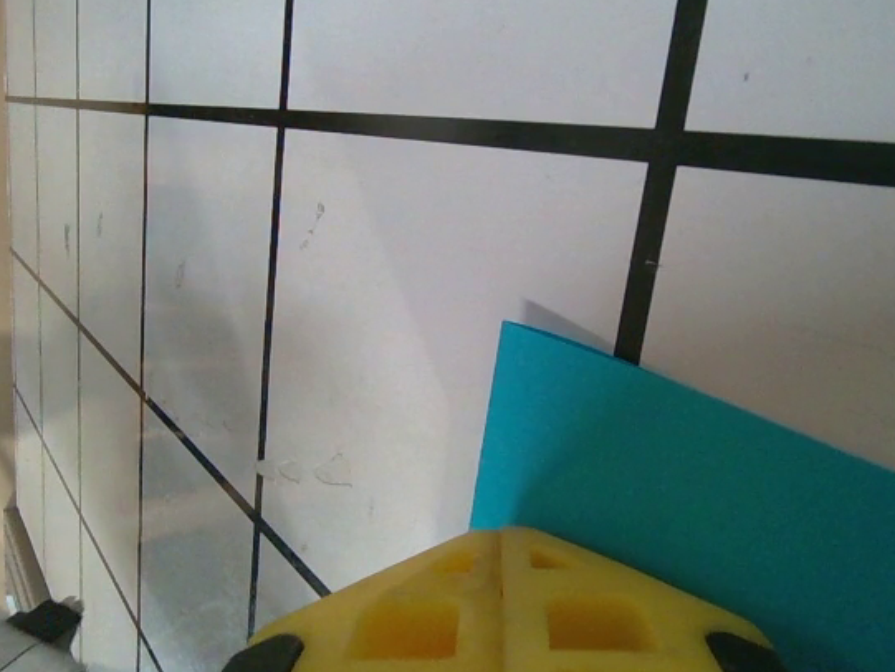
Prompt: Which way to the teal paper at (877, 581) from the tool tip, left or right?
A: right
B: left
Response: A: right

